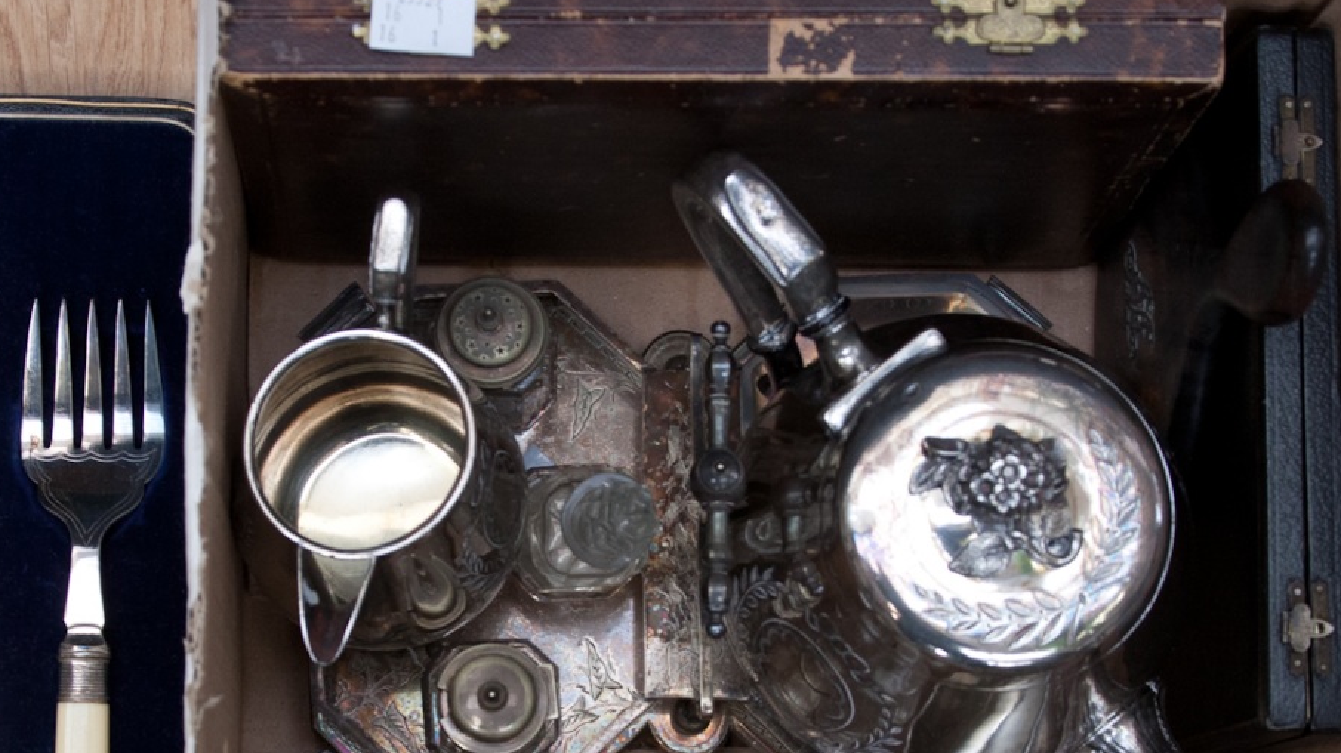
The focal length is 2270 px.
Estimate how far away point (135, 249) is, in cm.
75.5
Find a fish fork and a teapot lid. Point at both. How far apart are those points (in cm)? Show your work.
Fish fork: pixel (86, 503), depth ~ 73.5 cm
Teapot lid: pixel (1005, 506), depth ~ 62.6 cm
Offset across the image ~ 27.8 cm
Depth offset = 73.5 - 62.6 = 10.9 cm
Total distance = sqrt(offset across the image**2 + depth offset**2) = sqrt(27.8**2 + 10.9**2) = 29.9 cm
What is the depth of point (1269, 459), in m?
0.682
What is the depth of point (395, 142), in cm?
68.8
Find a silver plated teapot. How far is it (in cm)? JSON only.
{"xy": [942, 539], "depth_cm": 63.1}
